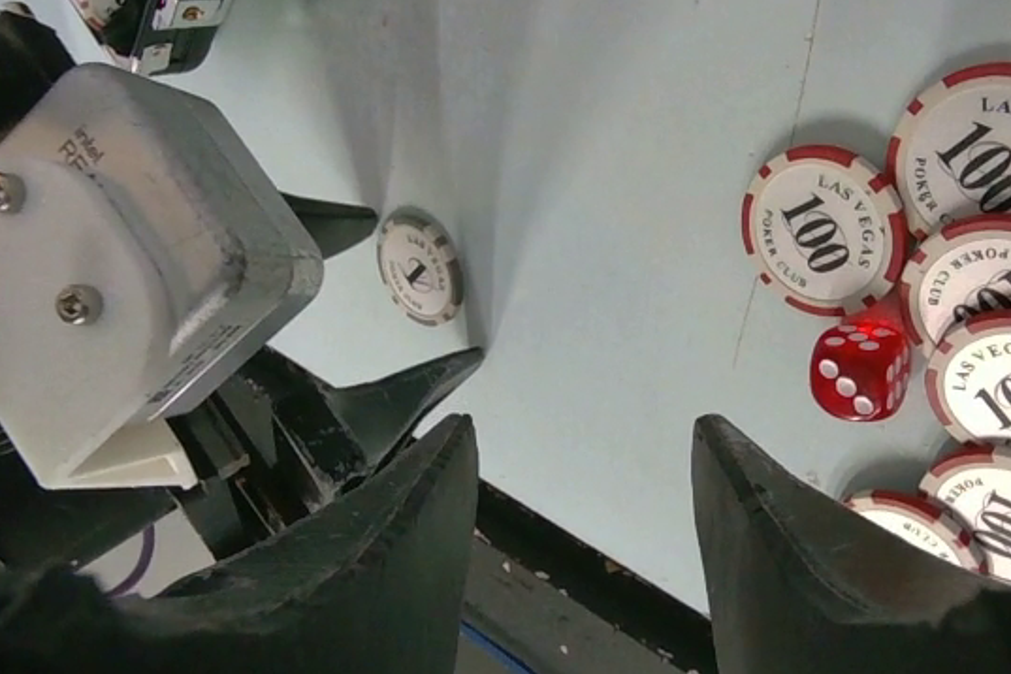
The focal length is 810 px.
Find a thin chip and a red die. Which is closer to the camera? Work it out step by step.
Thin chip: at (1002, 142), depth ≈ 15.4 cm
Red die: at (863, 349), depth ≈ 17.7 cm
Compare the depths: 15.4 < 17.7
Answer: thin chip
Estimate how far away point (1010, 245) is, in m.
0.157
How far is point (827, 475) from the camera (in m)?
0.213
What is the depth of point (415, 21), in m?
0.240
